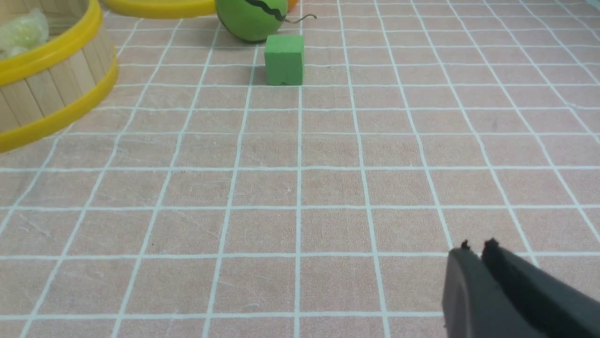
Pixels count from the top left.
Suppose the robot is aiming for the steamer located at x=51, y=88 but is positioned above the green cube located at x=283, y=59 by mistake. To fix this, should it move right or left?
left
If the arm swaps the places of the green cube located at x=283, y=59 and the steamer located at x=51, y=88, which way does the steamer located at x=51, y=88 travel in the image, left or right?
right
